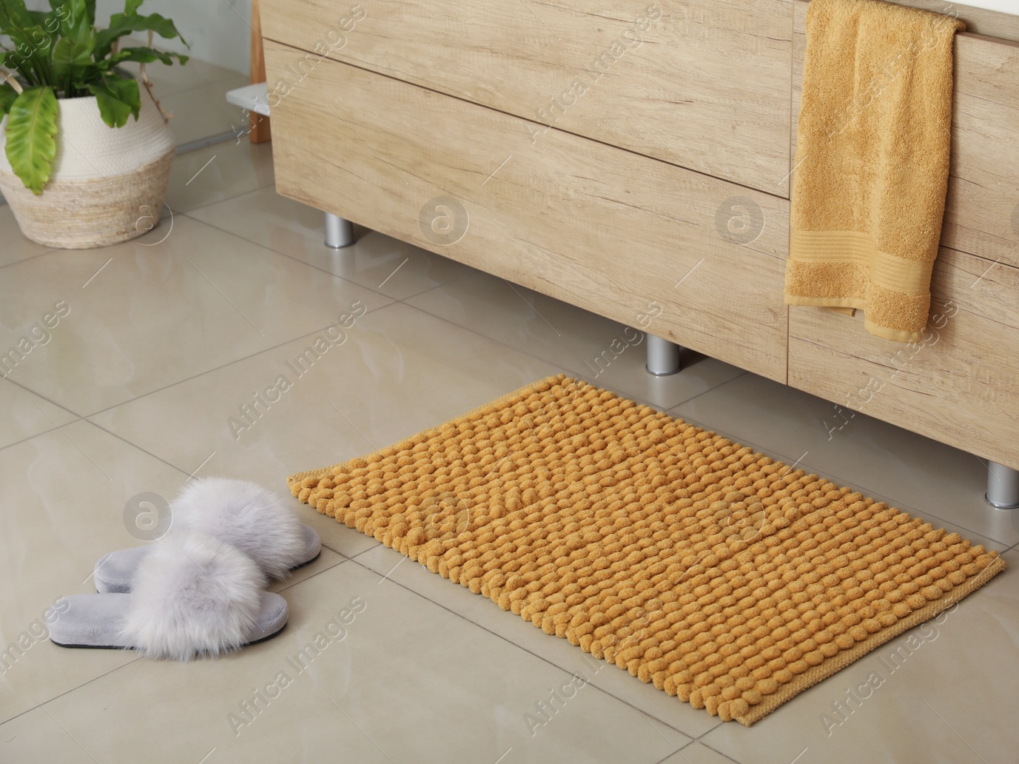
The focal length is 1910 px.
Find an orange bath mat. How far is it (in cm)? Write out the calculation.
Location: (655, 542)
Endpoints: (294, 477), (957, 601)
Size in the image = √((957 − 294)² + (601 − 477)²) = 674 px
True size ≈ 72.6 cm
Distance from the camera = focal length × true size / size in the image = 1910 × 72.6 / 674 = 205.7 cm
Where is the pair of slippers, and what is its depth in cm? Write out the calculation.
Location: (195, 577)
Endpoints: (58, 643), (300, 523)
Size in the image = √((300 − 58)² + (643 − 523)²) = 270 px
True size ≈ 27.1 cm
Distance from the camera = focal length × true size / size in the image = 1910 × 27.1 / 270 = 191.7 cm
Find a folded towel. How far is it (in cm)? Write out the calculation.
Location: (870, 161)
Endpoints: (866, 327), (878, 3)
Size in the image = √((878 − 866)² + (327 − 3)²) = 324 px
True size ≈ 33.2 cm
Distance from the camera = focal length × true size / size in the image = 1910 × 33.2 / 324 = 195.7 cm
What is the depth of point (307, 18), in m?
2.52
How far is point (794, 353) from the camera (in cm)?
215.4
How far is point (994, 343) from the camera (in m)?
1.97
